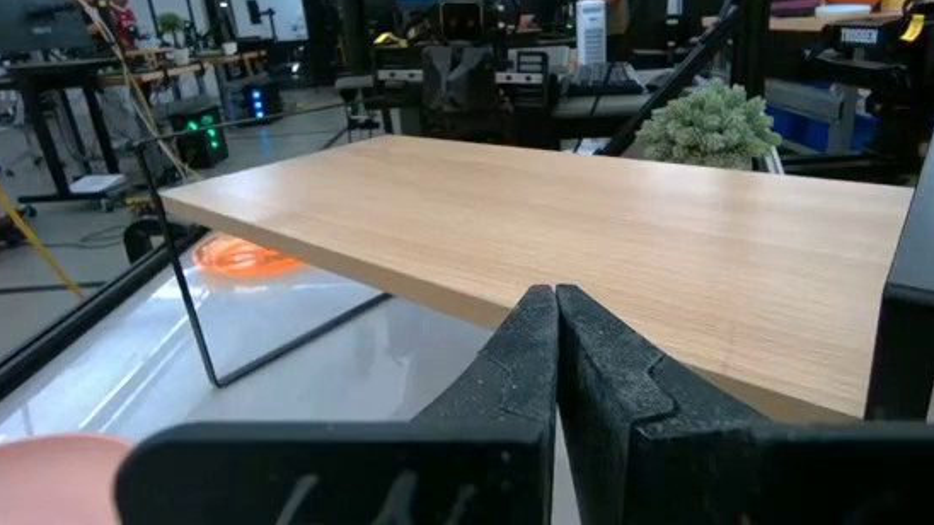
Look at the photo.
Determine how far the end effector tips are from the dusty pink plate located at (x=41, y=479). Use a full sentence. Answer: Distance from the claw tips to the dusty pink plate located at (x=41, y=479) is estimated at 35.5cm.
